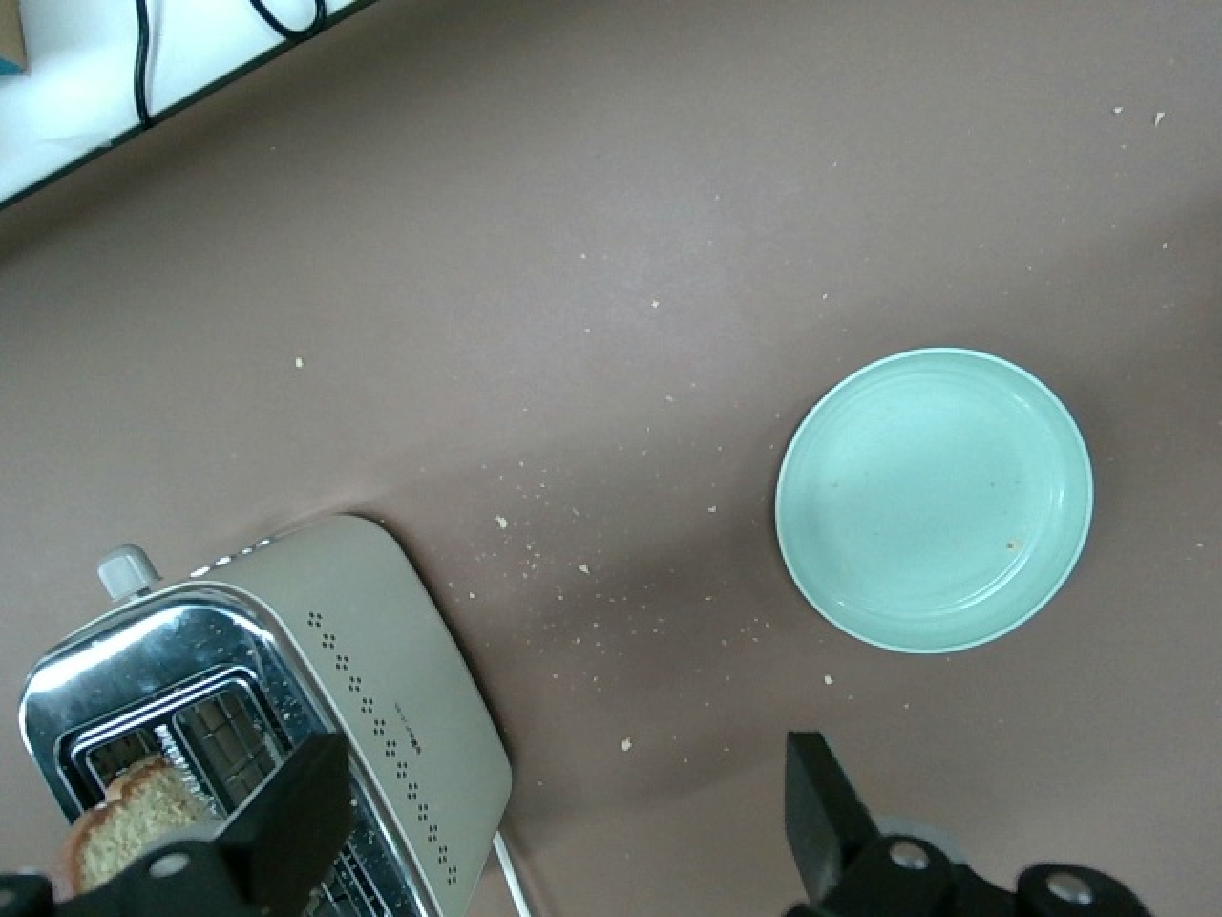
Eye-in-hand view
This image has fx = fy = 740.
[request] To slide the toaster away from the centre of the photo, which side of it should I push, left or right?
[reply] Right.
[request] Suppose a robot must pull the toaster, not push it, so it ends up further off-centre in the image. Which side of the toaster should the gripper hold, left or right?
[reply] Left.
